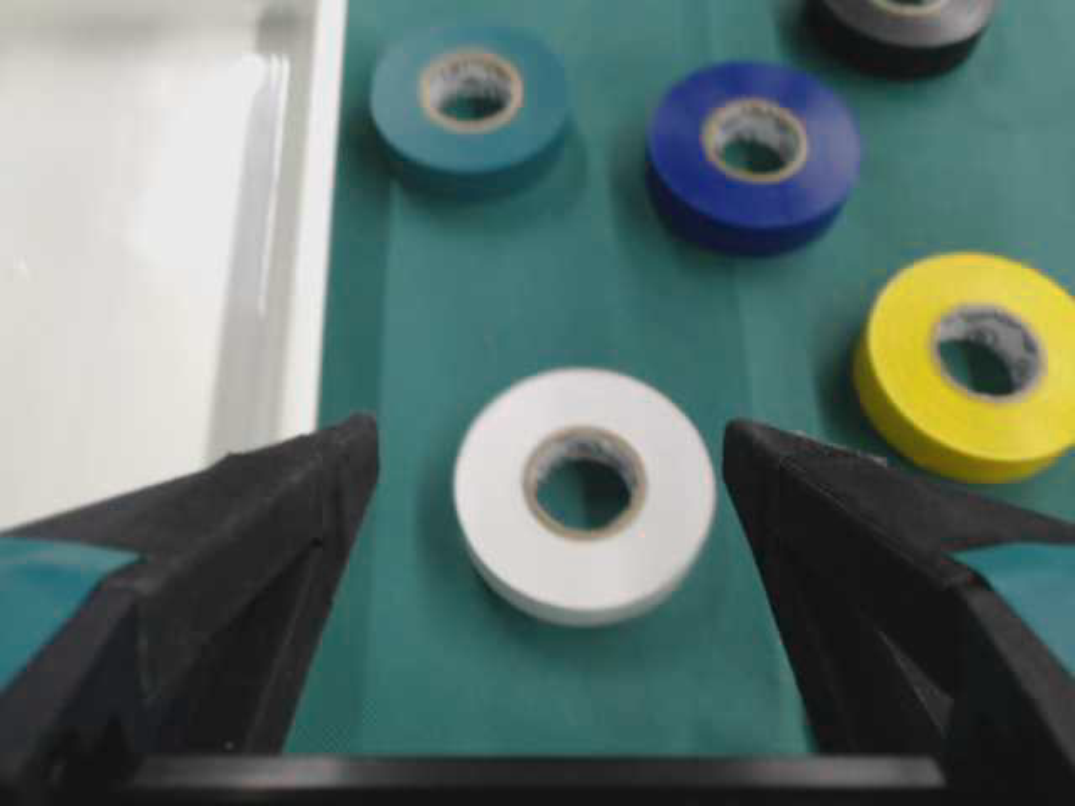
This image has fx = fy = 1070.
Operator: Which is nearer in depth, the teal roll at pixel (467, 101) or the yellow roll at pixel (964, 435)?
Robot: The yellow roll is in front.
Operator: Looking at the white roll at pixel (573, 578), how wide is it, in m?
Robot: 0.076 m wide.
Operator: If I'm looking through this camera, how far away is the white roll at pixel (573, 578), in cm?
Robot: Estimated at 30.1 cm.
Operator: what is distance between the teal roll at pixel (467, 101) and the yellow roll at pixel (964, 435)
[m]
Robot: ~0.213 m
